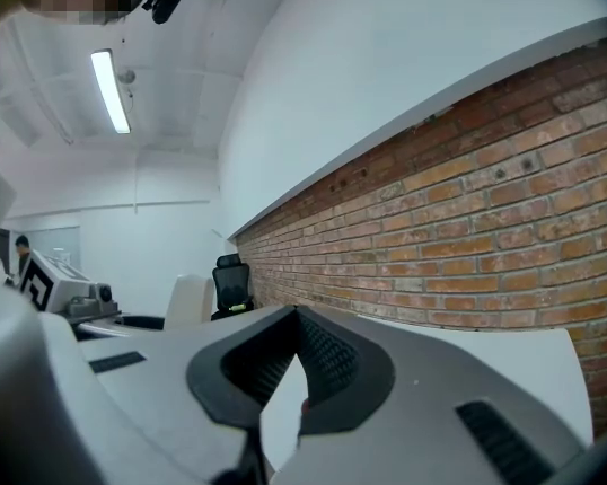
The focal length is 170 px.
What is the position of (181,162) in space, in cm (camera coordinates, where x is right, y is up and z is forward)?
(-218.5, 137.5, 244.1)

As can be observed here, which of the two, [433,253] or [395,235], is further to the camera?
[395,235]

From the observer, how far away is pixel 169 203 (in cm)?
231.1

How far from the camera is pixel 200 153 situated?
2636 mm

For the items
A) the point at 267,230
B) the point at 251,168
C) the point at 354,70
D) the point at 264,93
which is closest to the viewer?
the point at 354,70

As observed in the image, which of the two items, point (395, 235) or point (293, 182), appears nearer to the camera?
point (395, 235)

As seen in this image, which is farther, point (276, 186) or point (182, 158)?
point (182, 158)

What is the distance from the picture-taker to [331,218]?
2.805 ft

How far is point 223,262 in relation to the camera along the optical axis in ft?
7.091

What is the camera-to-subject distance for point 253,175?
4.278 feet

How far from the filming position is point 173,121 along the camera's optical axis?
179.2 centimetres

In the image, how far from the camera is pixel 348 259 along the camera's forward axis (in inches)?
31.39

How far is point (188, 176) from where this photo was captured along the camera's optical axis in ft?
8.224

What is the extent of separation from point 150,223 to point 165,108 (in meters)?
1.724

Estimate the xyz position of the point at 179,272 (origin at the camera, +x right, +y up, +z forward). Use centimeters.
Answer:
(-190.1, -49.5, 229.8)

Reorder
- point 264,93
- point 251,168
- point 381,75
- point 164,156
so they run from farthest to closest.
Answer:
point 164,156 → point 251,168 → point 264,93 → point 381,75

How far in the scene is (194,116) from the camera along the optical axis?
185.1cm

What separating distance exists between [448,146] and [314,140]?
51.2 cm

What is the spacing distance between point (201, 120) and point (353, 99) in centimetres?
262.4

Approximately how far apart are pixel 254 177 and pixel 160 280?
2.255 metres

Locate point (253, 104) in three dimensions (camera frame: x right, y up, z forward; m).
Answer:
(-0.441, 1.198, 1.179)

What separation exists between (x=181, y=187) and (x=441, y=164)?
10.777 ft

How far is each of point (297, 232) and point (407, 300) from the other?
2.507ft
